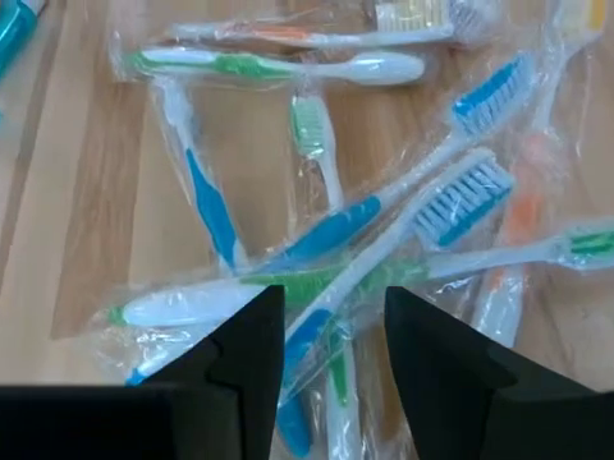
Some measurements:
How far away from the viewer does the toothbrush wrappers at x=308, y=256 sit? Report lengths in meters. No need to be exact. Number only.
0.15

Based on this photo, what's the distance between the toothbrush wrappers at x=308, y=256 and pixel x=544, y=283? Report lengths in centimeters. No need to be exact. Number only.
8

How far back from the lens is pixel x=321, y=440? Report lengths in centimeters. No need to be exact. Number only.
14

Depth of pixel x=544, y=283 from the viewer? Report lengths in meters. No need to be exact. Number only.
0.13

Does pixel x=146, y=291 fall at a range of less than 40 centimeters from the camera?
Yes

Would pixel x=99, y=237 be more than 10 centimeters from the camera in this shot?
Yes

